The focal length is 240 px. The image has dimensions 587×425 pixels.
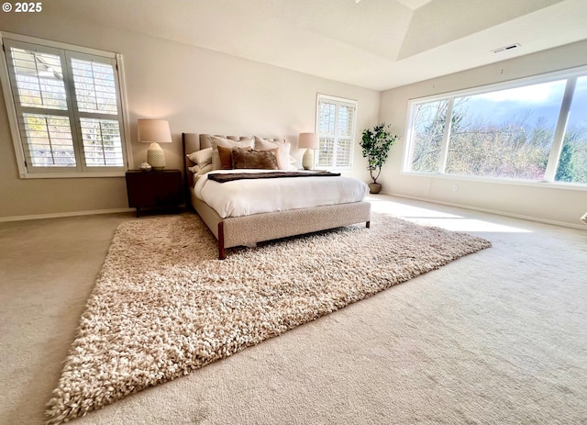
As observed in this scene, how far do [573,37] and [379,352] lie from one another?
15.0 feet

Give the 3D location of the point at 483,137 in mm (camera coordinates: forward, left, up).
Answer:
(4160, -3314, 1309)

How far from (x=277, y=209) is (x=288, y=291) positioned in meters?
0.87

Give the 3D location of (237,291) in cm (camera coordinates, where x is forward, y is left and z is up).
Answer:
(150, 35, -50)

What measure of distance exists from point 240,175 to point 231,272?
3.29 feet

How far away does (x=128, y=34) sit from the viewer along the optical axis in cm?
316

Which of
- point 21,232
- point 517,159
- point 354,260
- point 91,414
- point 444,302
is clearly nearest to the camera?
point 91,414

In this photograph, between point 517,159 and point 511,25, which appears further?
point 517,159

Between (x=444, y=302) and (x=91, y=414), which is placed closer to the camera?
(x=91, y=414)

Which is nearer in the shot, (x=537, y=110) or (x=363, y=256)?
(x=363, y=256)

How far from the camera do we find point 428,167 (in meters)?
4.99

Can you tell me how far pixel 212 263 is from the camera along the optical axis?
187cm

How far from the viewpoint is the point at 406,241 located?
2457mm

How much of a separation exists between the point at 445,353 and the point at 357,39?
379 cm

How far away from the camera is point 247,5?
2592mm

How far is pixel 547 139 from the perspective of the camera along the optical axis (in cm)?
348

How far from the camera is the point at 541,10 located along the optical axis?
248cm

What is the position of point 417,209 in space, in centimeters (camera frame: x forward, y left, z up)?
(405, -211, 5)

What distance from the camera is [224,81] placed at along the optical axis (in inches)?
151

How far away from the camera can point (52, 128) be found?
2965mm

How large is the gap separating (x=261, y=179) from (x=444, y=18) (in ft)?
10.3

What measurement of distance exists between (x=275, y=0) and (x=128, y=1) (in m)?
1.57

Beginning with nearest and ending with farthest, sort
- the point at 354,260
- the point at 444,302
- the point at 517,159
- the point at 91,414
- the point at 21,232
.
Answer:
the point at 91,414
the point at 444,302
the point at 354,260
the point at 21,232
the point at 517,159
